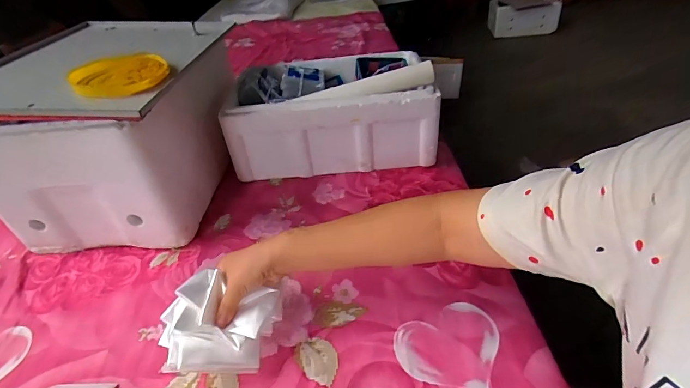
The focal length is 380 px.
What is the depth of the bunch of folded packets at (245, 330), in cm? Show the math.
Opposite edges: (160, 318), (279, 318)
Real size ~ 13.9 cm
Size in pixels = 279 - 160 = 119 px
Distance from the camera = focal length * real size / size in pixels = 380 * 13.9 / 119 = 44.4 cm
